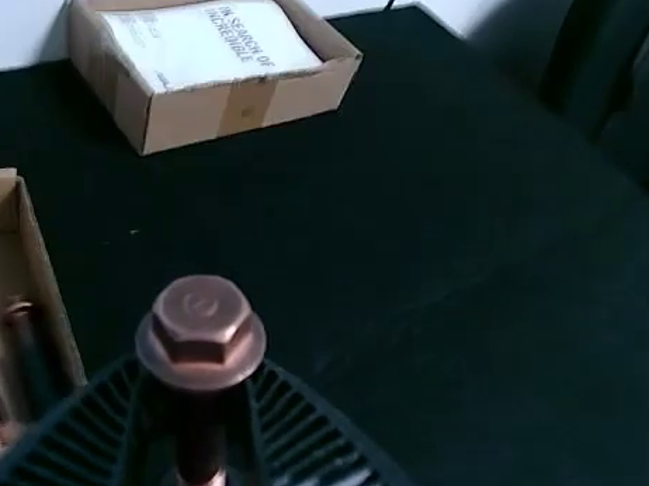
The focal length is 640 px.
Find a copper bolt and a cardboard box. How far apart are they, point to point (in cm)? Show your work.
Copper bolt: at (200, 339), depth ~ 10.6 cm
Cardboard box: at (162, 121), depth ~ 39.6 cm
Offset across the image ~ 10.6 cm
Depth offset = 39.6 - 10.6 = 29.0 cm
Straight-line distance = sqrt(offset across the image**2 + depth offset**2) = sqrt(10.6**2 + 29.0**2) = 30.9 cm
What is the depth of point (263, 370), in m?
0.11
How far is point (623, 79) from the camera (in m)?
0.70
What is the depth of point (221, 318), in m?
0.11
